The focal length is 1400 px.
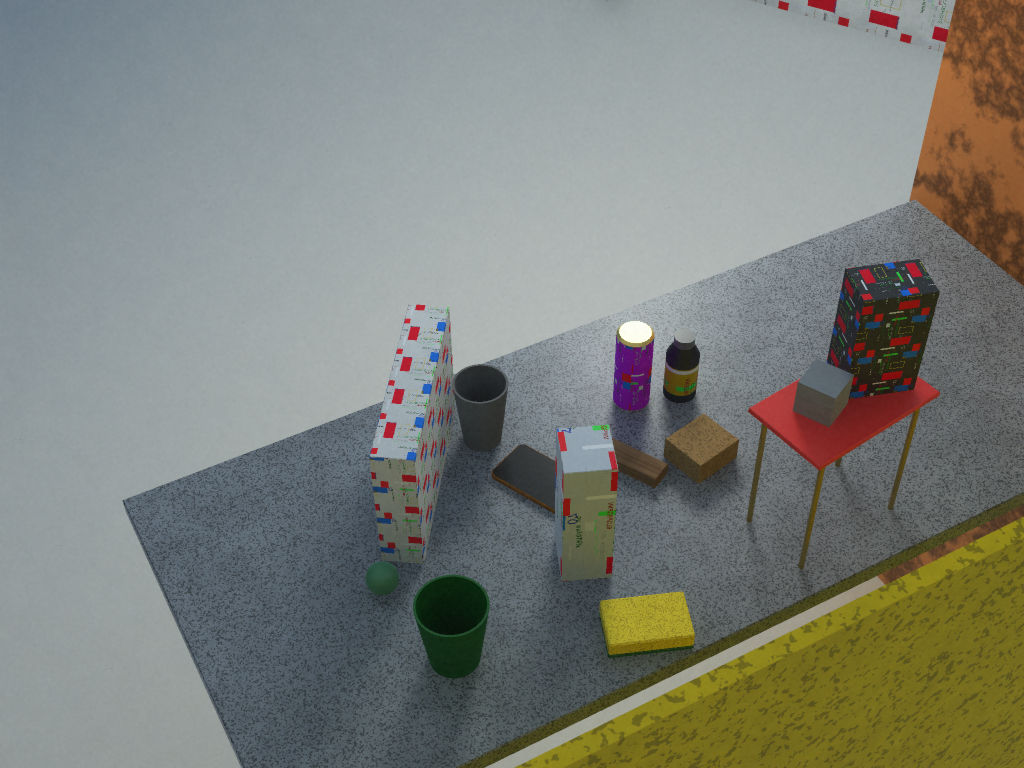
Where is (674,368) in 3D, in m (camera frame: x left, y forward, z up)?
(-0.231, 1.986, 0.022)

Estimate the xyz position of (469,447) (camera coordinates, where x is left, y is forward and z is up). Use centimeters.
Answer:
(6.0, 196.9, -9.0)

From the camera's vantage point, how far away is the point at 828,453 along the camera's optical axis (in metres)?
1.660

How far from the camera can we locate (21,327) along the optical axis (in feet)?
11.449

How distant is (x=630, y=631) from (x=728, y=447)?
13.18 inches

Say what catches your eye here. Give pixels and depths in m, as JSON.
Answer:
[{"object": "sponge", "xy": [646, 624], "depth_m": 1.717}]

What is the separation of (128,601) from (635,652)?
150.4 cm

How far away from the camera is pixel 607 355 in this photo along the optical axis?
210.3 cm

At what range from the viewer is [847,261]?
225.4 centimetres

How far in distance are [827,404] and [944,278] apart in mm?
662

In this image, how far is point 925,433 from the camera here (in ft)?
6.495

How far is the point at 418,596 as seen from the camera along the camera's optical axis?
1.659 meters

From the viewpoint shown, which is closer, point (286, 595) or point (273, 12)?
point (286, 595)

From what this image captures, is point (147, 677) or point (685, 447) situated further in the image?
point (147, 677)

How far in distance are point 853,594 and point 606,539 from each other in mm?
1285

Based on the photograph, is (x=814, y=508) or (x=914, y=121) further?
(x=914, y=121)

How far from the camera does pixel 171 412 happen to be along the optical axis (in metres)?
3.270

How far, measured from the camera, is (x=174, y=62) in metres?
4.370
